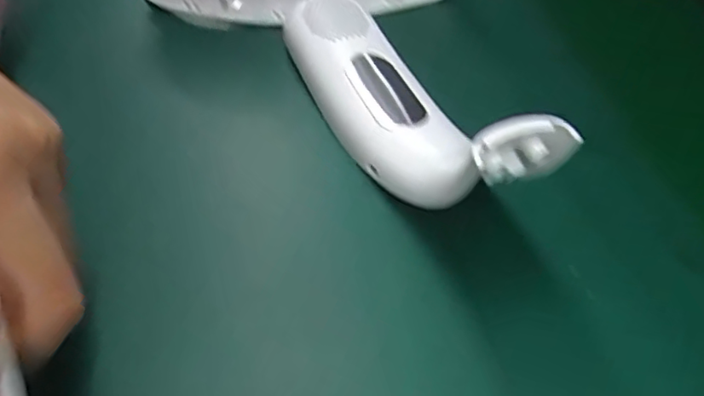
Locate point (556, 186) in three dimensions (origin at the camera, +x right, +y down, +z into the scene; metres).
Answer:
(0.092, -0.005, 0.261)

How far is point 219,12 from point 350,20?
0.08 metres

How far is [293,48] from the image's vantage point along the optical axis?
331mm

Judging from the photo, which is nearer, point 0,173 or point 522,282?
point 0,173

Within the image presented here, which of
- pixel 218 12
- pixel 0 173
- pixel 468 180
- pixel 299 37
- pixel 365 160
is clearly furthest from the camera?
pixel 218 12

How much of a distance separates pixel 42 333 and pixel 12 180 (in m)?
0.04

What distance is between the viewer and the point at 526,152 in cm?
20.5

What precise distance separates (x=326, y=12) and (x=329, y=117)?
0.09 m

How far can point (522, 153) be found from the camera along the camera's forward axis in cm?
20.6

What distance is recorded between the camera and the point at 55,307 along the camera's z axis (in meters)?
0.17

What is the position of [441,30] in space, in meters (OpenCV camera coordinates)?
(0.075, -0.139, 0.489)

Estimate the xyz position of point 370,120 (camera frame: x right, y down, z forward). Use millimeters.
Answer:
(9, -36, 276)

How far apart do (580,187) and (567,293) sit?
4.7 cm

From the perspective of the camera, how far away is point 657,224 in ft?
0.79

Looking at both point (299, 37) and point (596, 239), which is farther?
point (299, 37)

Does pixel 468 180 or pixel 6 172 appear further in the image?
pixel 468 180

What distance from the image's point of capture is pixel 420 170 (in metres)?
0.24

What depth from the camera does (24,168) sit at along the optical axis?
0.574 ft

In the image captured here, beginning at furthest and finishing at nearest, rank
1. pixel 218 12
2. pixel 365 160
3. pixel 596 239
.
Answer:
pixel 218 12, pixel 365 160, pixel 596 239

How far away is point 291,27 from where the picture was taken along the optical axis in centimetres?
33.2

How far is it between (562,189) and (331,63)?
0.434 ft

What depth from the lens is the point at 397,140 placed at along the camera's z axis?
0.26 m
